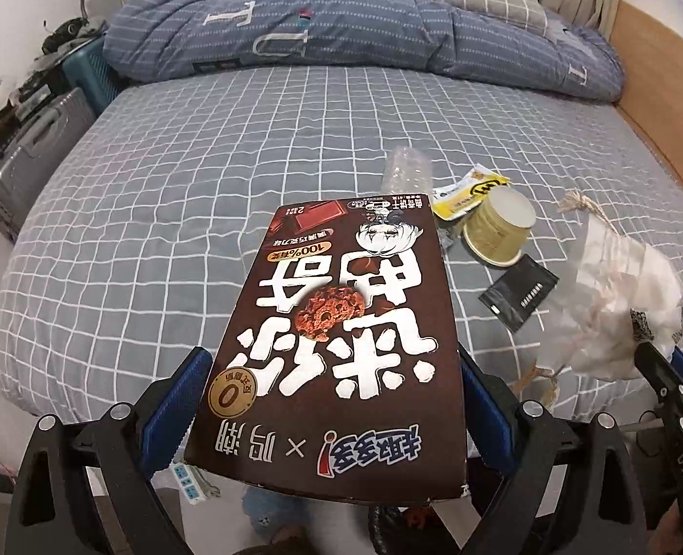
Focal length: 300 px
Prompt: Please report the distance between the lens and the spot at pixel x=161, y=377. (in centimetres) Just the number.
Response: 25.6

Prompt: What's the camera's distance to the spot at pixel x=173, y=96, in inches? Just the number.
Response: 23.9

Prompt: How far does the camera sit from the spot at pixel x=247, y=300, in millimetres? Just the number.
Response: 126

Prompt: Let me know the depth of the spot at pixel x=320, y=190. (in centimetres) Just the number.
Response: 38.6

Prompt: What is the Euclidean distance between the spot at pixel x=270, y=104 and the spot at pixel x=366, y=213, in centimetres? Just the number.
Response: 54.0

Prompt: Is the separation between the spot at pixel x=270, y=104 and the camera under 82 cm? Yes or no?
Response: yes

